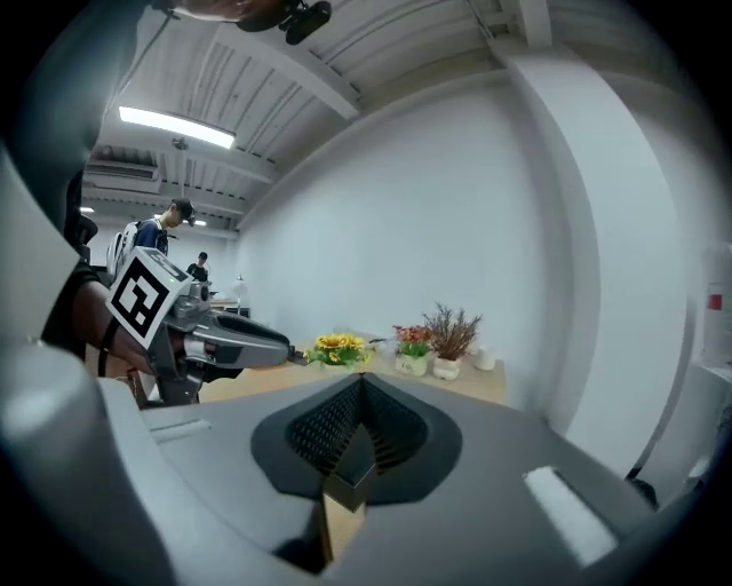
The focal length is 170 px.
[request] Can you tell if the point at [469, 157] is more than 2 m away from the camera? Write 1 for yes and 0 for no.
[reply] 0
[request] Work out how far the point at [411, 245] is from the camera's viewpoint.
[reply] 1.045 m.
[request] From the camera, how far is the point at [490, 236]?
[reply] 0.757 m.
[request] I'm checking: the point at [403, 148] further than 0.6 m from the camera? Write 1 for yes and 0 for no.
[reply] 1
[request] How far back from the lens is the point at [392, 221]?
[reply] 1.129 m.
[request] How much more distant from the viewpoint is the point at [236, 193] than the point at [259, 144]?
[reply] 1.216 m.
